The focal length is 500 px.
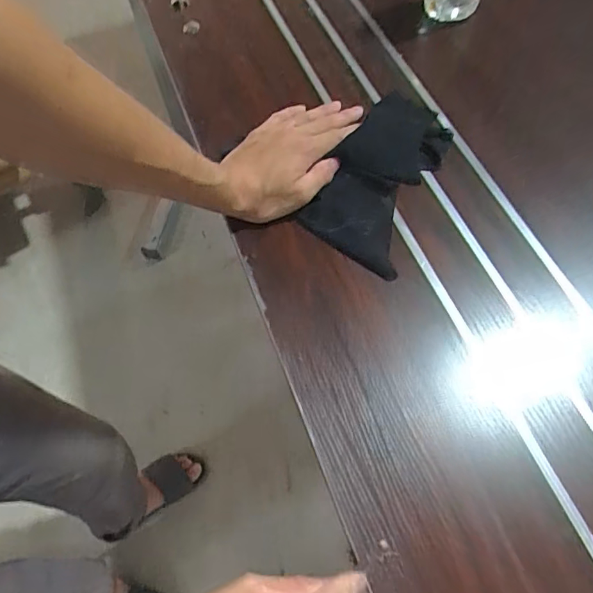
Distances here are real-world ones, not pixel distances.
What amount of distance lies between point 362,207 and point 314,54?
0.219 meters

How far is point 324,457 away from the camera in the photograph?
372 mm

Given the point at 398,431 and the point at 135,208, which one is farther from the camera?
the point at 135,208

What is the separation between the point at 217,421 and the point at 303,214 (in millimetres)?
880

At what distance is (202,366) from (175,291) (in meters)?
0.323

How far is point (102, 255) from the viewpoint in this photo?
59.73 inches

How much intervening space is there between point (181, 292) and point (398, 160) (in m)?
1.132

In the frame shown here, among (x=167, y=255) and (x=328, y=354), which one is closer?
(x=328, y=354)

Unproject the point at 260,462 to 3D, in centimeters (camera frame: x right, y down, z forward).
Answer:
(-8.2, 38.0, 114.0)

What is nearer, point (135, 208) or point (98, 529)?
point (98, 529)

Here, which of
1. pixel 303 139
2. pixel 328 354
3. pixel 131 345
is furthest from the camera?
pixel 131 345

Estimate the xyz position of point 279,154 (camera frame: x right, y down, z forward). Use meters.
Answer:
(-0.015, -0.129, 0.451)

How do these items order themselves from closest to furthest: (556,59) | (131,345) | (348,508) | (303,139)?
(348,508) → (303,139) → (556,59) → (131,345)

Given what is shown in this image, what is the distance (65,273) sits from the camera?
1510 mm

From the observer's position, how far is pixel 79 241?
1.524 metres

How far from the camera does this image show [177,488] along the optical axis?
3.803 ft

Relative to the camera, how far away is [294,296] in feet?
1.424

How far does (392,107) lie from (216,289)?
1.056m

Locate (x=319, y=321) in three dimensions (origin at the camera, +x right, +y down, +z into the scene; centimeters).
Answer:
(1.9, 2.1, 41.9)

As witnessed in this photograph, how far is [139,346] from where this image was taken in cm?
138.1

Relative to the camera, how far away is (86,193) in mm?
1497

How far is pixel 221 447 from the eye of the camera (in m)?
1.189

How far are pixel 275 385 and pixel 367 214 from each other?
76.9 centimetres
